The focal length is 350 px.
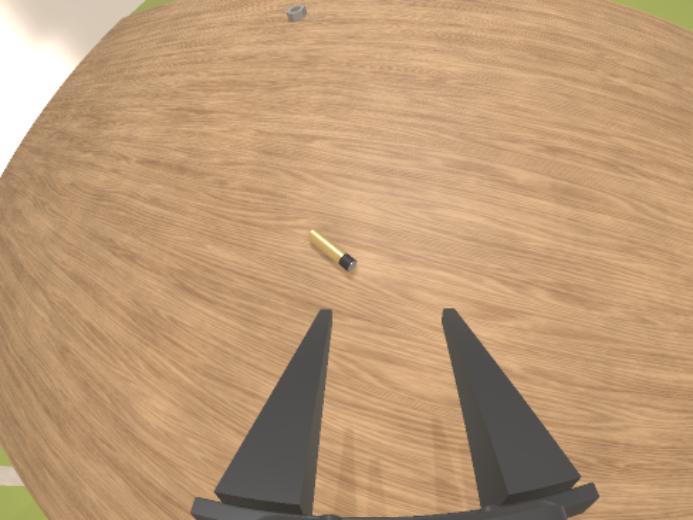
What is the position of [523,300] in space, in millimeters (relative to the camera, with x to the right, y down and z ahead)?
(124, 31, 225)

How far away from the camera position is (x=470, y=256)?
0.246 metres

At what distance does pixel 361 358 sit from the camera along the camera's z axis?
238mm

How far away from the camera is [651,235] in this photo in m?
0.211

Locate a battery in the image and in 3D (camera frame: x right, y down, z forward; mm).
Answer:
(331, 250), at (-11, -7, 262)

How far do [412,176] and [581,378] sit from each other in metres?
0.206

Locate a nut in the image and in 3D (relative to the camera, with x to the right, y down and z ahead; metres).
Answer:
(297, 13), at (-0.075, -0.351, 0.412)

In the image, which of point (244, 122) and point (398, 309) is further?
point (244, 122)

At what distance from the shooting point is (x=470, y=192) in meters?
0.264

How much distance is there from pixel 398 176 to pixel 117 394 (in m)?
0.331

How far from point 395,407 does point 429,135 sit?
0.226 m

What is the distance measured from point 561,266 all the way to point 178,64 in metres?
0.585

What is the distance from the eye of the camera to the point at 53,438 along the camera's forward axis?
0.879ft

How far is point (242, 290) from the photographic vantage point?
0.915 feet

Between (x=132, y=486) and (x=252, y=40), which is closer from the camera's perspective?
(x=132, y=486)

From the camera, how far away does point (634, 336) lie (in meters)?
0.192

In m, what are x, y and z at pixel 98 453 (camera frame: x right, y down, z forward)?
(-0.246, 0.198, 0.251)

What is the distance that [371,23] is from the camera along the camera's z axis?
1.246 feet

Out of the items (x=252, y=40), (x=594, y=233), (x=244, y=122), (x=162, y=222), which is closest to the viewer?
(x=594, y=233)
